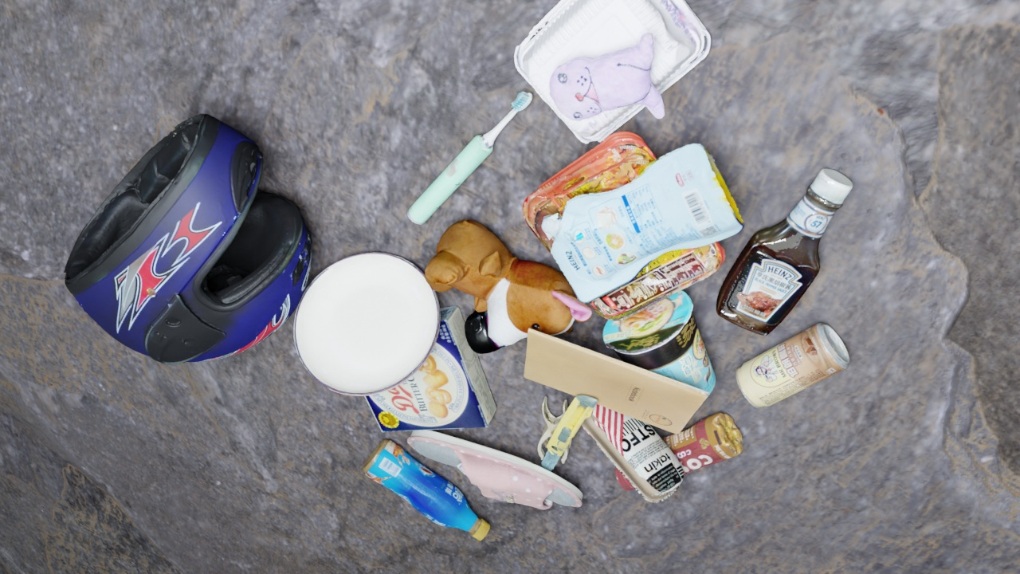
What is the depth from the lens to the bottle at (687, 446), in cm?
97.0
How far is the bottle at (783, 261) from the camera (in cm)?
79.0
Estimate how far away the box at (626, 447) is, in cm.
95.0
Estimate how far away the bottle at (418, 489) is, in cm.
114.9
